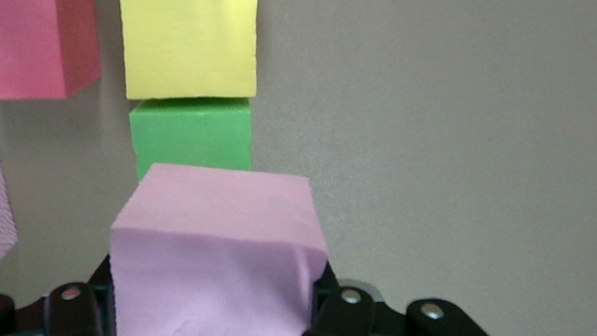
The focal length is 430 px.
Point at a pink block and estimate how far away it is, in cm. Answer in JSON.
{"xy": [14, 34], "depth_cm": 19.5}
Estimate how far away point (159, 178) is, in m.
0.163
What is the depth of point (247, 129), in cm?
21.4
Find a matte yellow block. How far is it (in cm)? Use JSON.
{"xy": [189, 21], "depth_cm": 19.8}
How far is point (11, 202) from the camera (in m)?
0.284
